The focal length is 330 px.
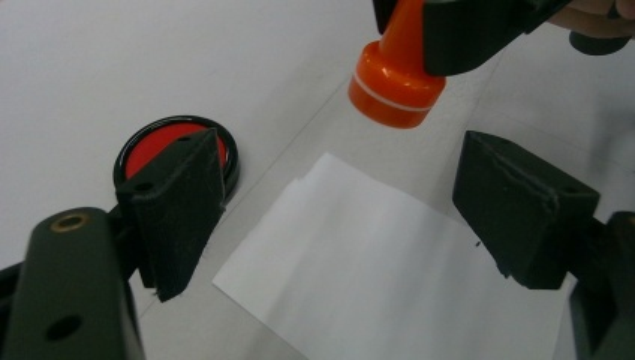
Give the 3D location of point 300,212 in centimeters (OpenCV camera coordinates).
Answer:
(-1.0, 1.8, 18.6)

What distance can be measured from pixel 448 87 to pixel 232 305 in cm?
21.2

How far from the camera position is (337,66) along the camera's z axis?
0.254m

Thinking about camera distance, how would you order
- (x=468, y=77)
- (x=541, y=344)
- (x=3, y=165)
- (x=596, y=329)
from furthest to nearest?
(x=468, y=77)
(x=3, y=165)
(x=541, y=344)
(x=596, y=329)

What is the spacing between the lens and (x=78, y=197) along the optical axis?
0.606 ft

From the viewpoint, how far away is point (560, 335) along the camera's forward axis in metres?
0.156

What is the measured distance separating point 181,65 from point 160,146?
0.089m

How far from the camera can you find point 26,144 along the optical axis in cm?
20.3

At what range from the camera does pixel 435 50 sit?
0.077m

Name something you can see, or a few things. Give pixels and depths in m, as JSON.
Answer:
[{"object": "white paper sheet", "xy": [390, 263], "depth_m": 0.172}]

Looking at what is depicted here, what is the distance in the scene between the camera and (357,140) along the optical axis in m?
0.216

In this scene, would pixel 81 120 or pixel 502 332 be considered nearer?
pixel 502 332

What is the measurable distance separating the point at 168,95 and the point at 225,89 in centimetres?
4.0

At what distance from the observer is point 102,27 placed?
0.268 metres

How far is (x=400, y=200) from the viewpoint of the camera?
0.192 m

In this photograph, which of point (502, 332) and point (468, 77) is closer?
point (502, 332)

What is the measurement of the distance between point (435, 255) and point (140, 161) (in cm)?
17.3

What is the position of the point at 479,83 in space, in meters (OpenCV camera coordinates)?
(0.126, -0.075, 0.251)
